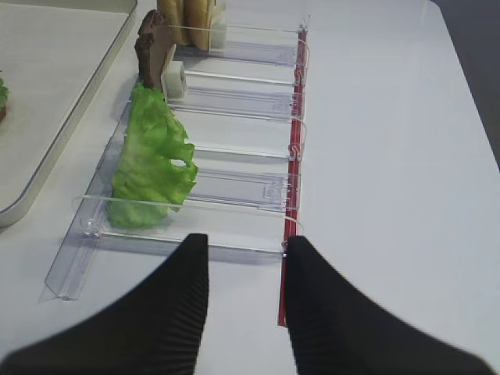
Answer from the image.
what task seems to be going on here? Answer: putting together a sandwich or burger
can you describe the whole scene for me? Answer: a clear rack with several slots sits on a white surface, with a leafy green piece in it and brown and tan food-like pieces further back. part of a light tray shows on the left, and two dark gripper fingers come in from the bottom. a red strip runs along the right side of the rack.
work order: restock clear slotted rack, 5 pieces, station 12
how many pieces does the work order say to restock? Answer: 5 pieces
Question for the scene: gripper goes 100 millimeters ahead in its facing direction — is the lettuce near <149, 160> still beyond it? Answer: Yes.
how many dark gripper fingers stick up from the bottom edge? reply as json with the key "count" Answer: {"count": 2}
